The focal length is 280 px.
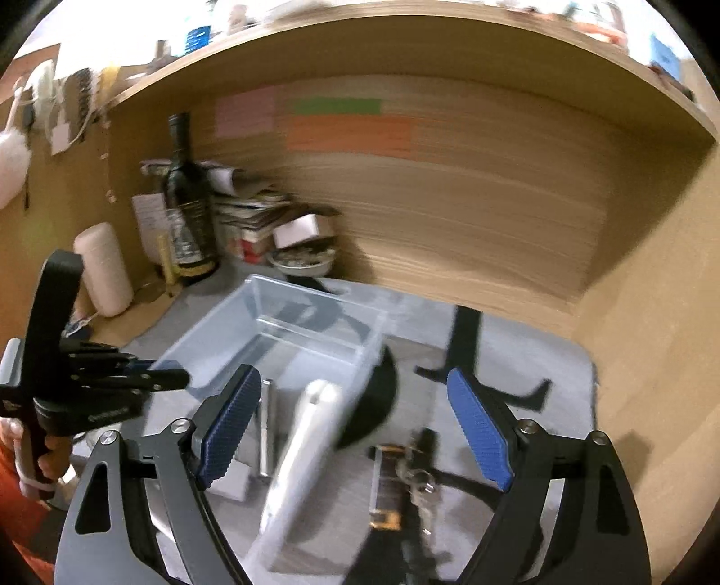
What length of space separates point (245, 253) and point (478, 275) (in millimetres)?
370

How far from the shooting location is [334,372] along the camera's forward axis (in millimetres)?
291

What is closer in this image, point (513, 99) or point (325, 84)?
point (513, 99)

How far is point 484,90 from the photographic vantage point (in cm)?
25.8

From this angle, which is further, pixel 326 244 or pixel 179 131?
pixel 326 244

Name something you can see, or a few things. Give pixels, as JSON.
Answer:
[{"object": "wooden shelf", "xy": [405, 45]}]

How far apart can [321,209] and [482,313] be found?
0.287m

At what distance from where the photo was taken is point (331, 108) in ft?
1.148

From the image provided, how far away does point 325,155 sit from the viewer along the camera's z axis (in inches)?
15.61

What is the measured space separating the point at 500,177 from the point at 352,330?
0.944 feet

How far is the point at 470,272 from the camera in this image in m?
0.409

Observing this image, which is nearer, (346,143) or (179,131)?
(179,131)

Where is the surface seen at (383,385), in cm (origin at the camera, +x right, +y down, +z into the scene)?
(3.2, 9.1, 28.3)

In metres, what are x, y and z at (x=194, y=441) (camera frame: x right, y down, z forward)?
(-0.046, 0.041, 0.063)

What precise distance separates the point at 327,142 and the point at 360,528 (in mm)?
477

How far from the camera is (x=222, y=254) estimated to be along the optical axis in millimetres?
413

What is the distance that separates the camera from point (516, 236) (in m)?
0.350

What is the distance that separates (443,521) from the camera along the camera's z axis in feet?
0.523
